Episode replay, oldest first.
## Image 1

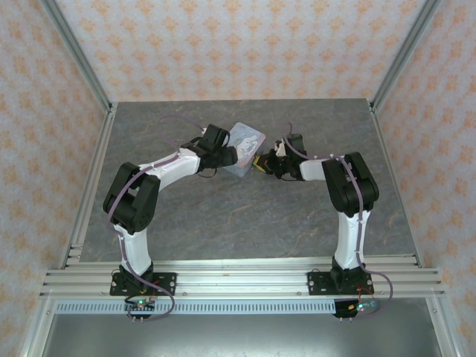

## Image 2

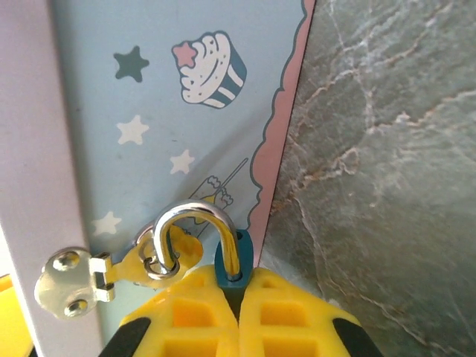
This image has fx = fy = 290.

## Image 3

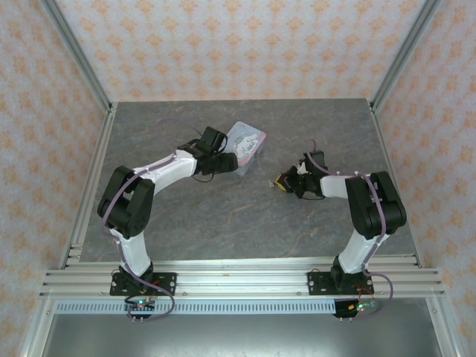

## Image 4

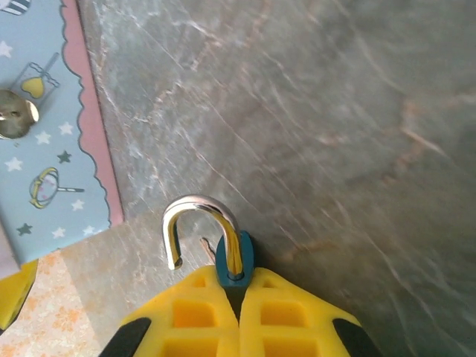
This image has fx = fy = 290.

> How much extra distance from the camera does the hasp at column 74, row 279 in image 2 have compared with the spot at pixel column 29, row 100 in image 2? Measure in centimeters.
Roughly 2.2 centimeters
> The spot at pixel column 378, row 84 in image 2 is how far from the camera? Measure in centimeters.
Roughly 6.4 centimeters
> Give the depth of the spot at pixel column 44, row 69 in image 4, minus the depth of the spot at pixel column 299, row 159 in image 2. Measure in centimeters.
5.1 centimeters
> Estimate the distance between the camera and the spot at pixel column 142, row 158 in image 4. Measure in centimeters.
Roughly 14.0 centimeters
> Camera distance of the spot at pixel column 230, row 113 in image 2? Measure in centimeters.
Roughly 7.1 centimeters
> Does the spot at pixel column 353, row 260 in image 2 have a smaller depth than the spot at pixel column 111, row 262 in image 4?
Yes
